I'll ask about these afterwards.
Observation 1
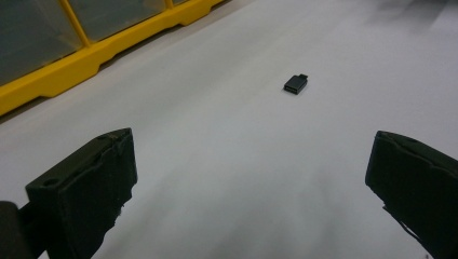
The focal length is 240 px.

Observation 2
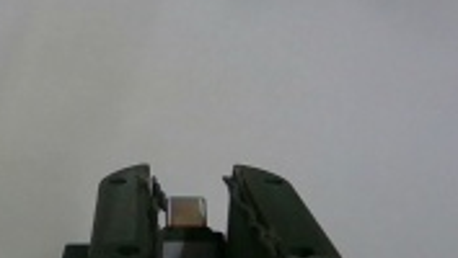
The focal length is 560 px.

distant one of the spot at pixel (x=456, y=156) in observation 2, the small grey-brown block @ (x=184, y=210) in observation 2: The spot at pixel (x=456, y=156) in observation 2
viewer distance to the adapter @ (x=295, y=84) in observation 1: 21.3 cm
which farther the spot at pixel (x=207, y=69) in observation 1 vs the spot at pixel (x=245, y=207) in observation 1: The spot at pixel (x=207, y=69) in observation 1
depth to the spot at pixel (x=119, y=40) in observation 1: 26.8 cm
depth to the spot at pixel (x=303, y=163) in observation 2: 19.7 cm
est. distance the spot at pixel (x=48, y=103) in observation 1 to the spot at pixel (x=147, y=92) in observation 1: 9.8 cm
